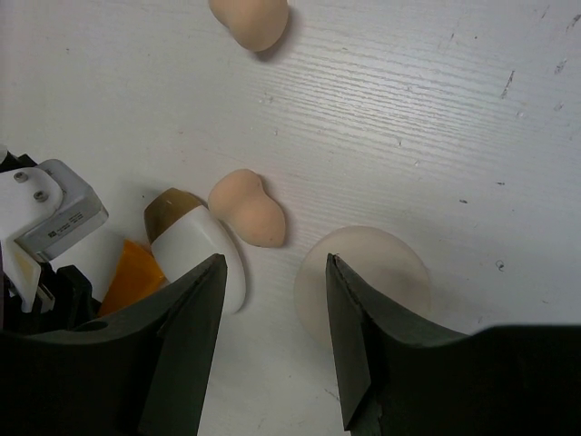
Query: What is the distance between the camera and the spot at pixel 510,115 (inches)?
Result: About 7.8 inches
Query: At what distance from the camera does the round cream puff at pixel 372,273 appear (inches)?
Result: About 8.8 inches
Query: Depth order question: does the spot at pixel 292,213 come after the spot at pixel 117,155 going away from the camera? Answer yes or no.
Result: No
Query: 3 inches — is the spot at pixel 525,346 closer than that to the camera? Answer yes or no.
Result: Yes
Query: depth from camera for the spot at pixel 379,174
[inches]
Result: About 8.9 inches
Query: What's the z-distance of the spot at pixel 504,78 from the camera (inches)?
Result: About 7.8 inches
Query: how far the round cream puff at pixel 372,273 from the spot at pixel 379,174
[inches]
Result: About 2.5 inches
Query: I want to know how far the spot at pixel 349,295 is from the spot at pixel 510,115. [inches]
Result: About 6.6 inches
